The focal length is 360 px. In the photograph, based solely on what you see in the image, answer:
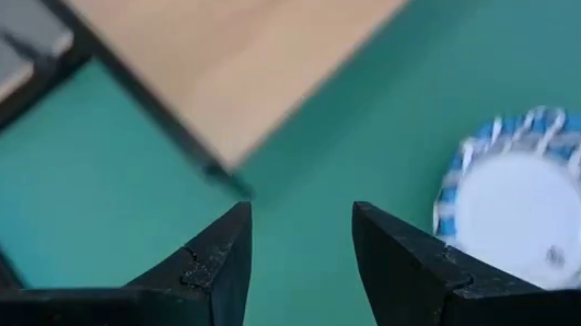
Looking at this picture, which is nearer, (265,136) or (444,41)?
(265,136)

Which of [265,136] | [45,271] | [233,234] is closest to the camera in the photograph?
[233,234]

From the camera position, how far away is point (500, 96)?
396 millimetres

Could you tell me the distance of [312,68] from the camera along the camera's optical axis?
0.206m

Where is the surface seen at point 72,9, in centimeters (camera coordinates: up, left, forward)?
(9.5, 13.5, 20.8)

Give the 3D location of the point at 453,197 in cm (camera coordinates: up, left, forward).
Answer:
(-3.0, -14.2, 31.7)

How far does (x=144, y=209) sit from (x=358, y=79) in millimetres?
266

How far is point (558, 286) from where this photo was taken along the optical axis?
1.102 feet

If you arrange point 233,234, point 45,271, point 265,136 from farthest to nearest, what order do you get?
point 45,271 > point 265,136 > point 233,234

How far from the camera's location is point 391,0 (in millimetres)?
220

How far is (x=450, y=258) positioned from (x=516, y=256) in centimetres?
33.0

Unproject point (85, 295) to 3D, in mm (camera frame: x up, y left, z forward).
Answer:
(-13, 20, 34)

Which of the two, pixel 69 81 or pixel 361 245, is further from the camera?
pixel 69 81

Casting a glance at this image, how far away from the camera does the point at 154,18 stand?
205mm

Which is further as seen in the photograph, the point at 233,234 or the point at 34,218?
the point at 34,218

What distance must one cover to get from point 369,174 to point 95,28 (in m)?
0.275

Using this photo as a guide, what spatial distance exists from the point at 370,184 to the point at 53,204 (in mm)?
327

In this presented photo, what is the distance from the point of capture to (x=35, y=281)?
1.083ft

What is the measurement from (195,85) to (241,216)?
0.128m

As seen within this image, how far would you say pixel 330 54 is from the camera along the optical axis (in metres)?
0.209

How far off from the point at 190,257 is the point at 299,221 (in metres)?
0.292

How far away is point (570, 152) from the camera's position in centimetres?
34.3

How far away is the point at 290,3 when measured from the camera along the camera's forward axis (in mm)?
210
